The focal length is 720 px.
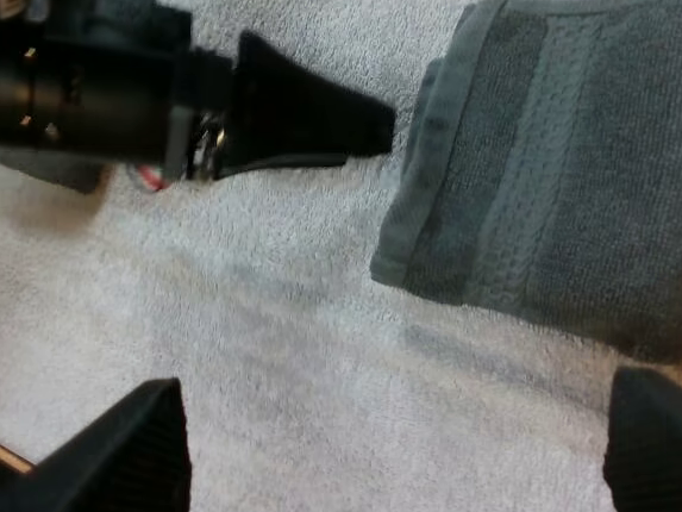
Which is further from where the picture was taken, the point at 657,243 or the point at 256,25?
the point at 256,25

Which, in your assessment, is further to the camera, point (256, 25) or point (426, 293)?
point (256, 25)

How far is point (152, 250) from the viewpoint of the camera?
465mm

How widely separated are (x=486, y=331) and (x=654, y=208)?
0.106 metres

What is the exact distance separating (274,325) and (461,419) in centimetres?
12.0

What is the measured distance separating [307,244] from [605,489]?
0.196 m

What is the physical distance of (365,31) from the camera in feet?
1.356

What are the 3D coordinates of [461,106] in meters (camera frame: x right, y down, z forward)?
(0.056, -0.070, 0.340)

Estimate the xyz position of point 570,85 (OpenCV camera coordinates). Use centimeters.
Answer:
(9.9, -7.4, 31.3)

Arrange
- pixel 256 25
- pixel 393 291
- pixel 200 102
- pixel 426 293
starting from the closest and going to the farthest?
pixel 200 102 → pixel 426 293 → pixel 393 291 → pixel 256 25

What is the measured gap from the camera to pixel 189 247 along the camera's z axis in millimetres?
452

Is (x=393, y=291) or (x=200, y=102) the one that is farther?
(x=393, y=291)

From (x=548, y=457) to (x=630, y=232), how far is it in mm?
116

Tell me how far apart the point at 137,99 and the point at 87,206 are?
0.799ft

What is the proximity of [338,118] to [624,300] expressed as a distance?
0.135m

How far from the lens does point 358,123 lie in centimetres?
30.5

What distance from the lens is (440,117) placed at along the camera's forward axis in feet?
1.128

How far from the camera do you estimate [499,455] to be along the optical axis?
0.345 meters

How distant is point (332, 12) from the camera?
1.399 feet

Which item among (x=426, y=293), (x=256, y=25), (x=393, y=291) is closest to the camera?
(x=426, y=293)

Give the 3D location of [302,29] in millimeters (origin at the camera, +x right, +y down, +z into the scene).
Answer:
(-23, -135, 435)

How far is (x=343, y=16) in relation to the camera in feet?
1.385

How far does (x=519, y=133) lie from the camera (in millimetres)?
322
